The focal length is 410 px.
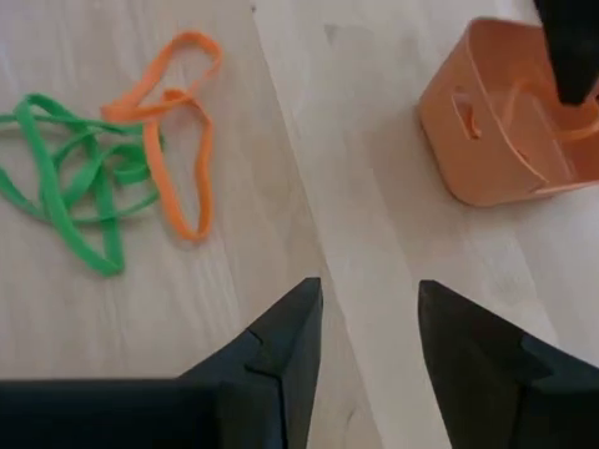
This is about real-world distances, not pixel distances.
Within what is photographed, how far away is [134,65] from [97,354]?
13.2cm

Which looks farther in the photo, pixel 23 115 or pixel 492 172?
pixel 492 172

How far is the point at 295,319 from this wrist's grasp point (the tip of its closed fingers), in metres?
0.036

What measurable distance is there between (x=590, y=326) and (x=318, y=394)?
0.201 metres

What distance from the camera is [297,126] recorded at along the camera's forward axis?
222 mm

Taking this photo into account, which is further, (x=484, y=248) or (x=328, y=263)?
(x=484, y=248)

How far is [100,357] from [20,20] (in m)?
0.151

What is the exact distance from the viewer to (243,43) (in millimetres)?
228

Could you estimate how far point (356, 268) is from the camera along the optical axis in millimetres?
204

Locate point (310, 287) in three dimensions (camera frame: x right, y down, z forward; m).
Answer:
(0.003, 0.015, 0.098)

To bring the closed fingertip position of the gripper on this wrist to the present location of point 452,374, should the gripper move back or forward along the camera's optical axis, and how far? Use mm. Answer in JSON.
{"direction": "back", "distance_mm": 28}

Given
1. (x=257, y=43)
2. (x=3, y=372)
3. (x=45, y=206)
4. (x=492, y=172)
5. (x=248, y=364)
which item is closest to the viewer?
(x=248, y=364)

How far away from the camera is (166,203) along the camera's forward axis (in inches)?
6.65

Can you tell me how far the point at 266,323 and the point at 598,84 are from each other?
0.321 m

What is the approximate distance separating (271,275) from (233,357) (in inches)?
4.87

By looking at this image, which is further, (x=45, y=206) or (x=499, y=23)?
(x=499, y=23)

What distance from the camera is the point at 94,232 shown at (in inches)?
6.58

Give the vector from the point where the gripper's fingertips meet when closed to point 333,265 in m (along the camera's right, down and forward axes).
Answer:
(-0.002, 0.001, 0.093)

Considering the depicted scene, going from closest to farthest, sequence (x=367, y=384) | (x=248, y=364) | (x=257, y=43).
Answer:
(x=248, y=364), (x=367, y=384), (x=257, y=43)

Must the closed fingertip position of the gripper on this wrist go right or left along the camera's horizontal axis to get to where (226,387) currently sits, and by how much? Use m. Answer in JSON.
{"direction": "left", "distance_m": 0.026}

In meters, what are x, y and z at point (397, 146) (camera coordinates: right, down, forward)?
(0.060, -0.048, 0.243)

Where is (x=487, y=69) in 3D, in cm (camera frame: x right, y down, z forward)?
(12.7, -10.5, 26.3)

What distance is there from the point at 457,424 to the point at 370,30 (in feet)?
0.847

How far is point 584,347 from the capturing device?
24.5cm

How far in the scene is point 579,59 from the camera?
0.643 ft

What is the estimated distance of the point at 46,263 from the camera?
15.8 cm

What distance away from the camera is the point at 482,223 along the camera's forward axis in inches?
9.75
